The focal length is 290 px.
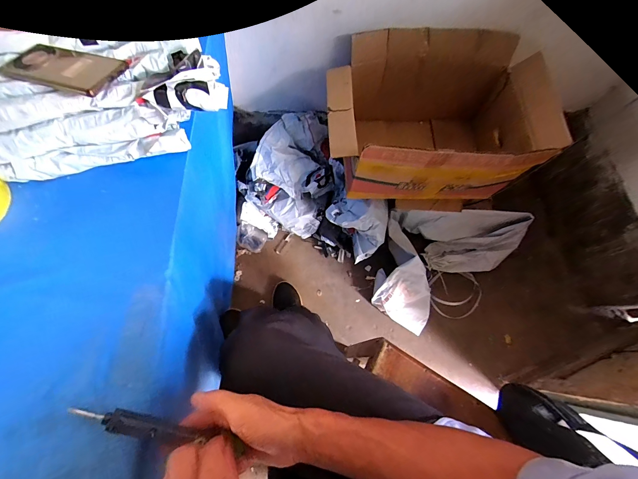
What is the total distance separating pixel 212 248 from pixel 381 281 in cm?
59.1

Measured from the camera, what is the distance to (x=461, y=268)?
3.333 ft

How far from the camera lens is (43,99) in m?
0.379

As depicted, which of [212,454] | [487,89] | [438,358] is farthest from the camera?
[438,358]

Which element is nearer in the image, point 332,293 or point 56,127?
point 56,127

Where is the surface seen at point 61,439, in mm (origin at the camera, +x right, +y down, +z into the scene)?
(-275, 213, 308)

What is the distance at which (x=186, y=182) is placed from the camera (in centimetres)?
44.7

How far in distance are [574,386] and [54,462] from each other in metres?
0.952

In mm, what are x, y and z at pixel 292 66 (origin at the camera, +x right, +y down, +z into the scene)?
(-70, -461, 768)

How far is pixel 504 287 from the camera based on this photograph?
1034mm

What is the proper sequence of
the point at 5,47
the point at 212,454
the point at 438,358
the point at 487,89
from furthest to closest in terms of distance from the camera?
the point at 438,358
the point at 487,89
the point at 5,47
the point at 212,454

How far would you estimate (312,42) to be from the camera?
71.7cm

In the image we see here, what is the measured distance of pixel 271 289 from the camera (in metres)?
0.994

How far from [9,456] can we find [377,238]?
83.3 cm

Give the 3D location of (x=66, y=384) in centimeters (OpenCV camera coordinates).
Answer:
(-28.6, 16.4, 32.7)

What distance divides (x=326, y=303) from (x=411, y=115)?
2.176 ft

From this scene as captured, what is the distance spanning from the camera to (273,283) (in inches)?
39.41

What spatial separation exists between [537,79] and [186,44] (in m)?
0.759

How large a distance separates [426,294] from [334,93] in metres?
0.662

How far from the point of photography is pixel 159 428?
31.1cm

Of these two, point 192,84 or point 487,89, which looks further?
point 487,89

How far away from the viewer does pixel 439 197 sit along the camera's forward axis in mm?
813

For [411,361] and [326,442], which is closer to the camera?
[326,442]
